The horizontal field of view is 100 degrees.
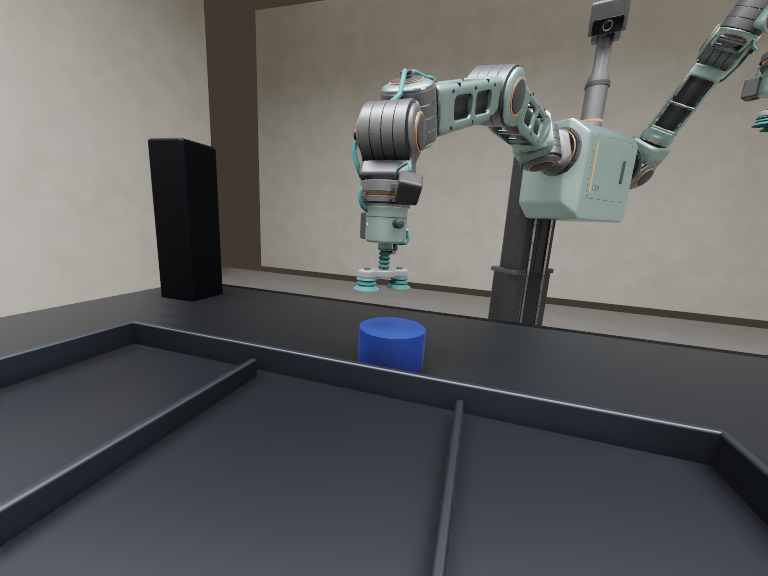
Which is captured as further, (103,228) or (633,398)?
(103,228)

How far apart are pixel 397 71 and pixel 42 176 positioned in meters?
4.773

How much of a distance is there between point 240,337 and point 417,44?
6082 mm

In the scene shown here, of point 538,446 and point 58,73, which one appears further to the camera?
point 58,73

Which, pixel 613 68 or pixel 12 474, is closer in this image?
pixel 12 474

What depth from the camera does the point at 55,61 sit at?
9.753ft

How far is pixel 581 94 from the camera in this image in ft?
15.066

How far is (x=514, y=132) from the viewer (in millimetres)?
708

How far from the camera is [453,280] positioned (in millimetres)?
5593

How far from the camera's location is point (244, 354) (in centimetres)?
40.2

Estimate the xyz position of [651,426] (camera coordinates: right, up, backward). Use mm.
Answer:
(236, -122, -284)

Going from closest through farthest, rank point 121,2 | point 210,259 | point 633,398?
1. point 633,398
2. point 210,259
3. point 121,2

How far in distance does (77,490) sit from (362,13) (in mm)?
6812

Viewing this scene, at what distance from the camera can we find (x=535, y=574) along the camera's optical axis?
18.1 cm

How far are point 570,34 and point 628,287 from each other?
12.204ft

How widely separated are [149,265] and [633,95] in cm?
681.3

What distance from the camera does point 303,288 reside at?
4829 mm

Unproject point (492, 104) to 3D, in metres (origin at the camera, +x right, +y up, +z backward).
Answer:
(0.181, 0.306, -0.537)

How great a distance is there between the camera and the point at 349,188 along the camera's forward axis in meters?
5.833

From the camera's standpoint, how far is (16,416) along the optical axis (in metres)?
0.289

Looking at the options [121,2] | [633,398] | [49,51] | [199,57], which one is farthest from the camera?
[199,57]

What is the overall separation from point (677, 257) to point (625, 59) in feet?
9.312

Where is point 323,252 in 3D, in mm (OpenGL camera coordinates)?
(-1169, 686, -6215)
